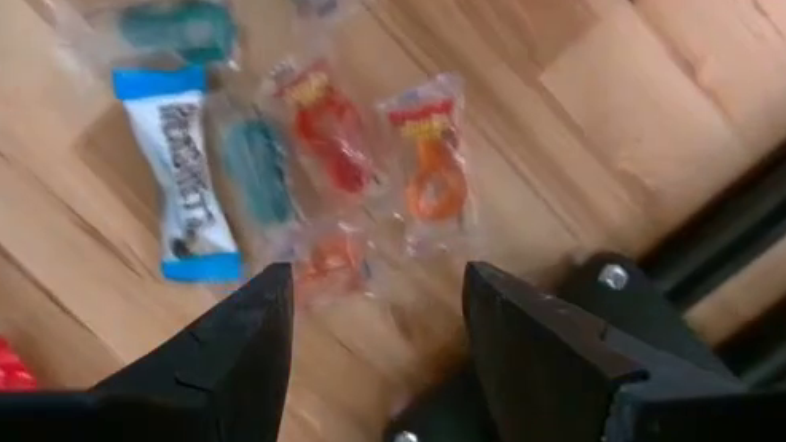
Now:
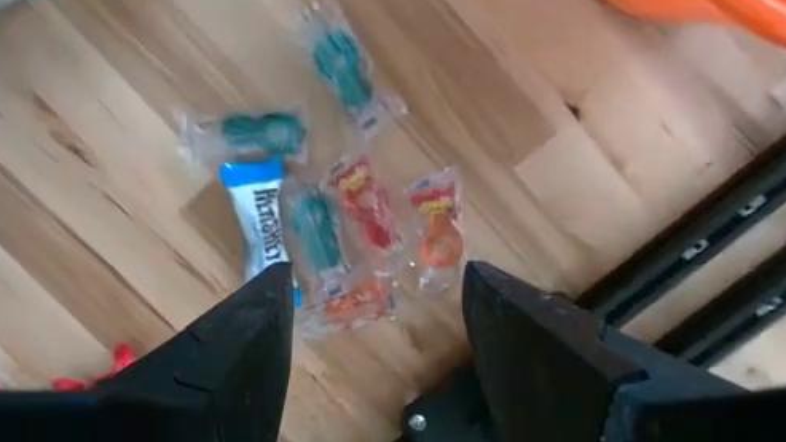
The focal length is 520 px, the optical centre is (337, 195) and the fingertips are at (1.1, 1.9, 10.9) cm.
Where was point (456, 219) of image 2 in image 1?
[456, 148]
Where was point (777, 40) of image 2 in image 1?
out of view
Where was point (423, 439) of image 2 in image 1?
out of view
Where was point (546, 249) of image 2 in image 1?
[585, 193]
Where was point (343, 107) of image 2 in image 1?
out of view
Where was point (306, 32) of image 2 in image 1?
out of view
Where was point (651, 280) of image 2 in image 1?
[739, 236]
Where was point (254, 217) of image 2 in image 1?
[161, 145]
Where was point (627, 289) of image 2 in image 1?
[702, 251]
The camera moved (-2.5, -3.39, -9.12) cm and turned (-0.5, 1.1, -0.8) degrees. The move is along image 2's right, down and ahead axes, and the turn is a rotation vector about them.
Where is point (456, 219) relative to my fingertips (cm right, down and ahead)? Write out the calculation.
Match in image 1: (456, 148)
Lens distortion: small
With the camera's turn undone = (456, 148) rotated by (0.5, -1.1, 0.8) degrees = (446, 145)
Disparity in y = 145 − 219 = -74 px
Pixels from centre = 145 − 195 = -50 px
Depth = (focal length × move down − pixels from centre × move ahead) ÷ disparity = (520 × (-3.39) − (-50) × (-9.12)) ÷ (-74) = (-1762.8 − 456) ÷ (-74) = -2218.8 ÷ (-74) = 30.0 cm
Right of the camera = (x − centre x) × depth ÷ focal length = (456 − 337) × 30.0 ÷ 520 = 6.9 cm
Down from the camera = (y − centre y) × depth ÷ focal length = (219 − 195) × 30.0 ÷ 520 = 1.4 cm
Offset = (right, down, depth) − fingertips = (6.9, 1.4, 30.0) − (1.1, 1.9, 10.9) = (5.8, -0.5, 19.1) cm
Would the fingertips close on that exact spot? no
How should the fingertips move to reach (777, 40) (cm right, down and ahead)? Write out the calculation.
Match in image 1: out of view, so can't triangulate
Depth by eye ≈ 16.1 cm
Right of the camera ≈ 13.8 cm
Down from the camera ≈ -4.9 cm
Offset = (right, down, depth) − fingertips = (13.8, -4.9, 16.1) − (1.1, 1.9, 10.9) = (12.7, -6.8, 5.2) cm
Would the fingertips close on that exact spot? no
